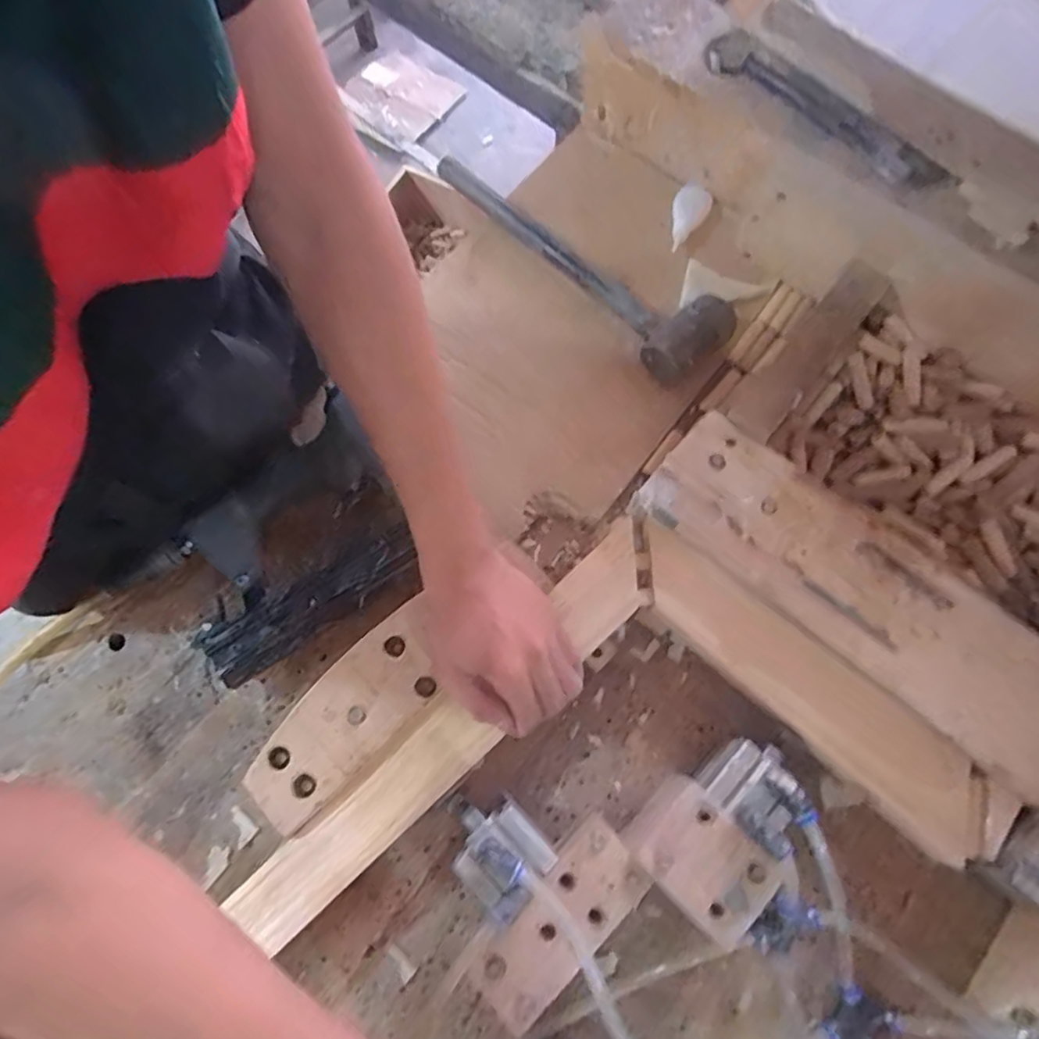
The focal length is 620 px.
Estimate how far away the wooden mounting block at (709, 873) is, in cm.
39.1
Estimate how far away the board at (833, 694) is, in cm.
44.0
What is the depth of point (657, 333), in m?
0.55
